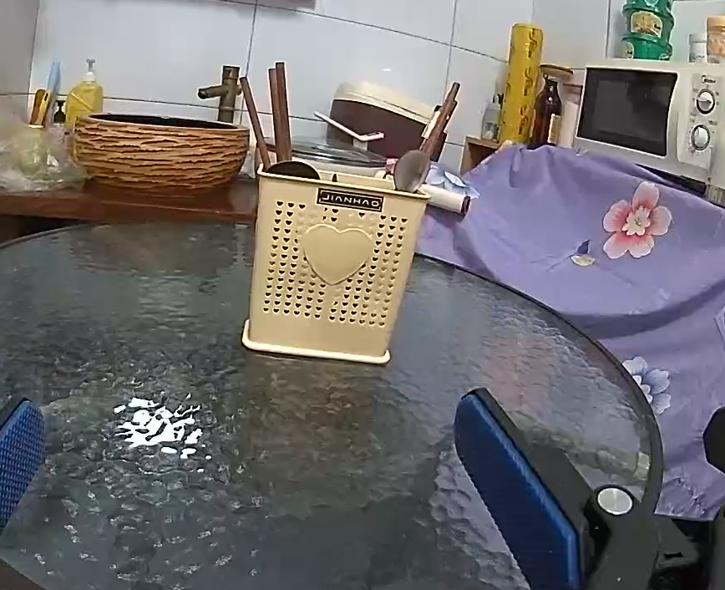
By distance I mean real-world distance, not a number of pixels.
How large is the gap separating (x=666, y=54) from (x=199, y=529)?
136.0 centimetres

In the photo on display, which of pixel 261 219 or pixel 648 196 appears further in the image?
pixel 648 196

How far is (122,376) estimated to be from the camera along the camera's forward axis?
361 mm

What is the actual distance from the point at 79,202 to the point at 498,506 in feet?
3.03

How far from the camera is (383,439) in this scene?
1.192 ft

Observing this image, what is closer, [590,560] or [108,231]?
[590,560]

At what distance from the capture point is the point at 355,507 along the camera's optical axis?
0.29 metres

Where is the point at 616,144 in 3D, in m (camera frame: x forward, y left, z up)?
(1.081, -0.624, 0.331)

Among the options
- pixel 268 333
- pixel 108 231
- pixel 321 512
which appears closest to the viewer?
pixel 321 512

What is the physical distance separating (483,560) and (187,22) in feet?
4.42

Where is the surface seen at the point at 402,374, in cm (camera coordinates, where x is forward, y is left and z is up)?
(46.1, -3.7, -7.2)

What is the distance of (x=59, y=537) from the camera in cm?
20.5

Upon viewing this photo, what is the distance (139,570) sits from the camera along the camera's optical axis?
20.6 cm

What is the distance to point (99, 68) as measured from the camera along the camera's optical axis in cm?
111.8

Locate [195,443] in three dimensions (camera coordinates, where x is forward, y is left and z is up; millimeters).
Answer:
(313, 105, -99)

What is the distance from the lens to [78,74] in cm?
110.4

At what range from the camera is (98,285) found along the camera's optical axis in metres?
0.50

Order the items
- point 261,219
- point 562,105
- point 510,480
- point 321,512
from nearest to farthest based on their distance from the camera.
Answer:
point 510,480
point 321,512
point 261,219
point 562,105

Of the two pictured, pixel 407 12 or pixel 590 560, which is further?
pixel 407 12

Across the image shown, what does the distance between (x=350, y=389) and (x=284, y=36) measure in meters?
1.15

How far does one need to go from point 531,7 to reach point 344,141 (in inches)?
35.56

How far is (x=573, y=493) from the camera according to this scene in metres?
0.08

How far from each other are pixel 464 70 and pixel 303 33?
516 mm
